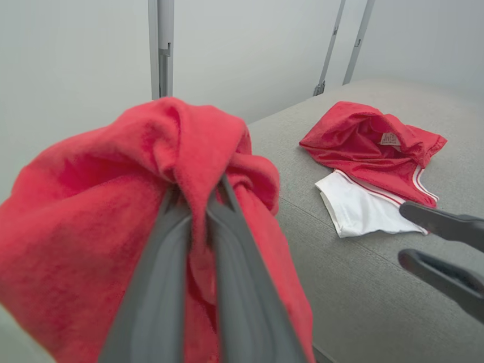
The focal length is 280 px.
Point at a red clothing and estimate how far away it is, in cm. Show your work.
Position in the image: (358, 141)
Opposite edges: (365, 180), (392, 115)
Size in the image = √((392 - 365)² + (180 - 115)²) = 70 px
True size ≈ 10.4 cm
Distance from the camera = focal length × true size / size in the image = 280 × 10.4 / 70 = 41.6 cm
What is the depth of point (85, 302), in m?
0.094
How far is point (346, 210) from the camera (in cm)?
39.5
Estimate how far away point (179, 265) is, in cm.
6.6
